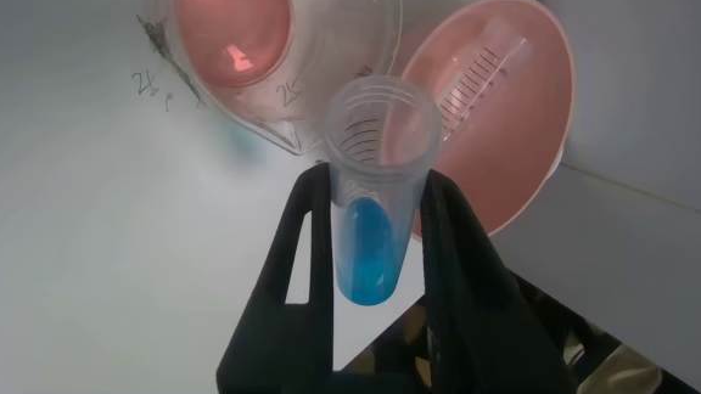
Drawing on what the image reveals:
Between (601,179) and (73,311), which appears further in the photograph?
(601,179)

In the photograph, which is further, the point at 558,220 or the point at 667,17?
the point at 558,220

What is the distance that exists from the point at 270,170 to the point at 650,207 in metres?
0.343

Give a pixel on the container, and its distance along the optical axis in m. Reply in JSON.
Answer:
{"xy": [276, 49], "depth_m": 0.226}

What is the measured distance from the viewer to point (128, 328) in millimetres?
248

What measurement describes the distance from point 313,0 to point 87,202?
6.67 inches

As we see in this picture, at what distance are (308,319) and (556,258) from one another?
58.1 cm

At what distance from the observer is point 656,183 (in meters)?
0.339

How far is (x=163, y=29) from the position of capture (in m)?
0.197

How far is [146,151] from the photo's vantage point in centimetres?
21.5

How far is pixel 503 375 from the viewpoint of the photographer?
0.066 m

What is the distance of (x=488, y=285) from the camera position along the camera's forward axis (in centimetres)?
8.4

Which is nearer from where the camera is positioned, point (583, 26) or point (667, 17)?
point (667, 17)

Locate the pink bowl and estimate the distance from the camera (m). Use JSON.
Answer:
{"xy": [526, 134], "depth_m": 0.282}

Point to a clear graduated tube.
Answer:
(484, 74)

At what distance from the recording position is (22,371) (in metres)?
0.226

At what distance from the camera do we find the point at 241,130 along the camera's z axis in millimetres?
236

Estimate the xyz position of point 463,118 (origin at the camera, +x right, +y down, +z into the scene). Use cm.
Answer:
(8.3, -5.8, 29.4)

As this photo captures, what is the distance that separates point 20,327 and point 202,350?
0.361 ft

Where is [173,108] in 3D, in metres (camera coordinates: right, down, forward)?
(-0.097, -0.048, 0.213)
